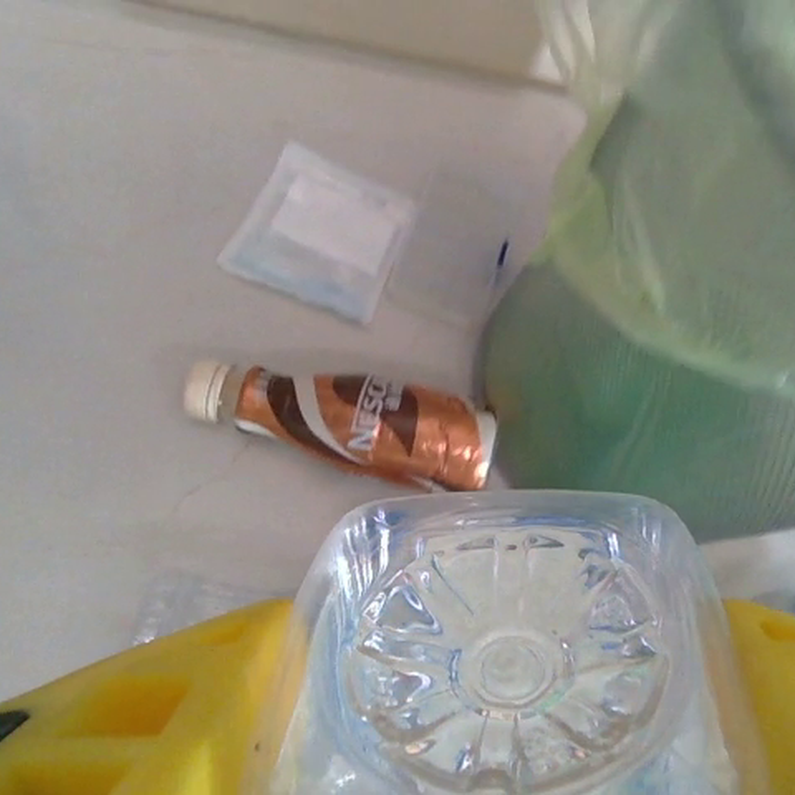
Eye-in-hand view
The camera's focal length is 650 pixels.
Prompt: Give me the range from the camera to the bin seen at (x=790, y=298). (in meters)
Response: 0.181 m

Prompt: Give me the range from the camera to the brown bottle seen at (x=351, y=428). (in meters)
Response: 0.332 m

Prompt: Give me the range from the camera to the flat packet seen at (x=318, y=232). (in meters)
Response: 0.422 m

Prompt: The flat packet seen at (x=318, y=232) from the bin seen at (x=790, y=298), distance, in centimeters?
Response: 32.1 cm

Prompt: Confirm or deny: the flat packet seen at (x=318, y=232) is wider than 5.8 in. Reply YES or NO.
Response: NO

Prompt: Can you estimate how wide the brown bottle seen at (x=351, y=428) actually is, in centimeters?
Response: 4.6 cm

